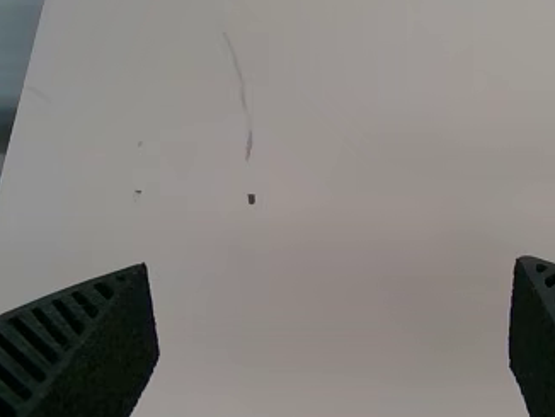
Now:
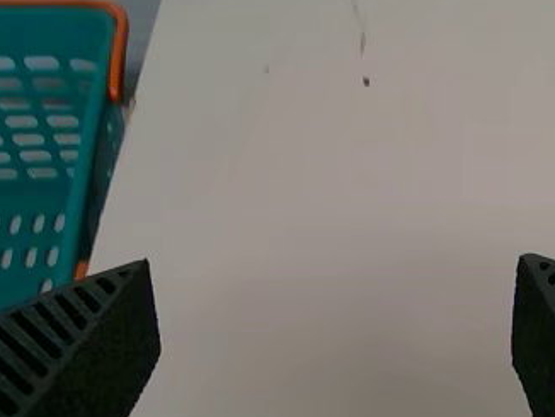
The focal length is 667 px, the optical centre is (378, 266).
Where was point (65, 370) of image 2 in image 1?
on the gripper
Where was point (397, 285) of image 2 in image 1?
out of view
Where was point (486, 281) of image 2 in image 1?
out of view
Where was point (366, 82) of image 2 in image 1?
[251, 198]
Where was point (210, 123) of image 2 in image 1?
[73, 265]
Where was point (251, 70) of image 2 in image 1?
[120, 190]
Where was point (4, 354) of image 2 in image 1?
on the gripper
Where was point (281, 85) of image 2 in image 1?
[155, 208]
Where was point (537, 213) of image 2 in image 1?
[438, 356]
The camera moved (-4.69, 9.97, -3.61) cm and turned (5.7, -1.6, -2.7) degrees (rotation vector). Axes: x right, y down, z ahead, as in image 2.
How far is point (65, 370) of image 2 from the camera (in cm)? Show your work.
Same point in image 1: it moves with the camera, so can't triangulate
Estimated depth ≈ 10.1 cm
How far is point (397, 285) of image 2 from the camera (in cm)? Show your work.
Same point in image 1: out of view, so can't triangulate
Estimated depth ≈ 30.5 cm
